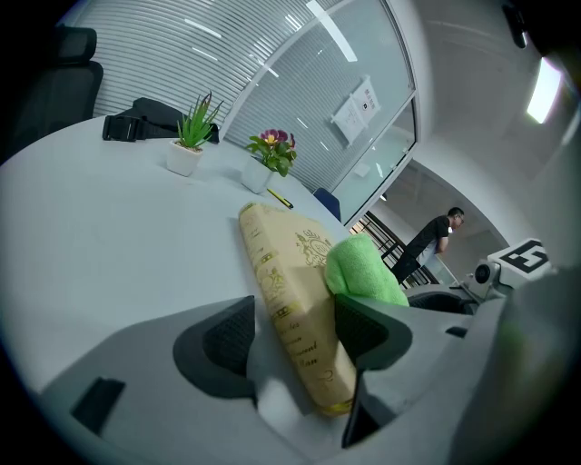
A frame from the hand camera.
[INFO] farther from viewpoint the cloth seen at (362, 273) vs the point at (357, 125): The point at (357, 125)
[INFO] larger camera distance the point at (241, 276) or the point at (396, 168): The point at (396, 168)
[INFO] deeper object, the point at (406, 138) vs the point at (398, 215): The point at (398, 215)
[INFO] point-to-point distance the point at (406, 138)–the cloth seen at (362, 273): 224.9 cm
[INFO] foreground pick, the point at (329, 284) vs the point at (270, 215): The point at (329, 284)
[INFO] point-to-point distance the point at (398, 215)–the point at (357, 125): 216.3 cm
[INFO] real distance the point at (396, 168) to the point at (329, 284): 199.3 cm
